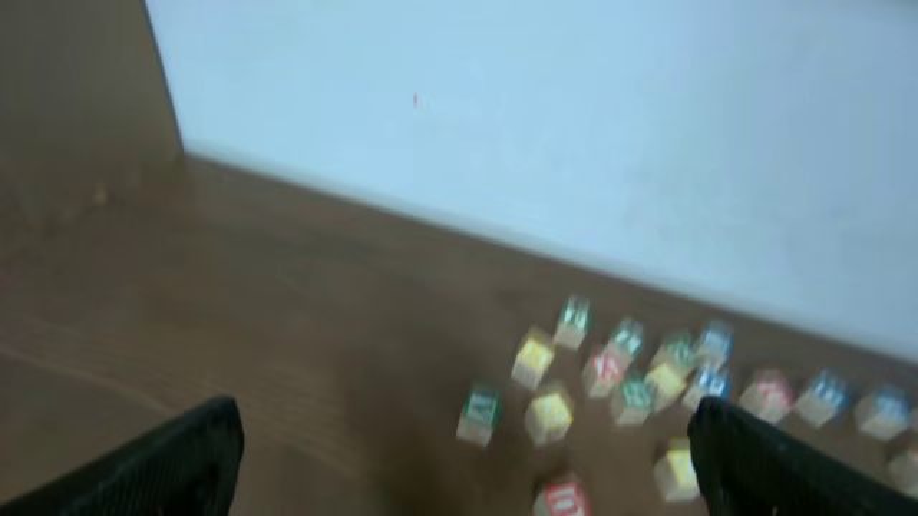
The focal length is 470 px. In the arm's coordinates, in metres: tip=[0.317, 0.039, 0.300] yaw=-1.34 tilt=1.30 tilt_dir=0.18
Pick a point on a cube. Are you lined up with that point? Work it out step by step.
Cube: at (537, 350)
Where the gripper would land if lowered straight down: below the image
Offset right in the image: about 0.124 m
Offset up in the image: about 0.240 m
Image right, in the arm's axes = (cos(yaw), sin(yaw)) = (cos(-1.34), sin(-1.34)) = (0.229, -0.973)
Image up, in the arm's axes = (-sin(yaw), cos(yaw)) = (0.973, 0.229)
Move = offset right * image right + offset up * image up = 0.124 * (0.229, -0.973) + 0.240 * (0.973, 0.229) = (0.262, -0.066) m
Target = tip + move = (0.317, 0.039) + (0.262, -0.066) = (0.579, -0.027) m
Length of the move = sqrt(0.262^2 + (-0.066)^2) = 0.270 m
Lined up (within 0.02 m)? 0.270 >= 0.02, so no
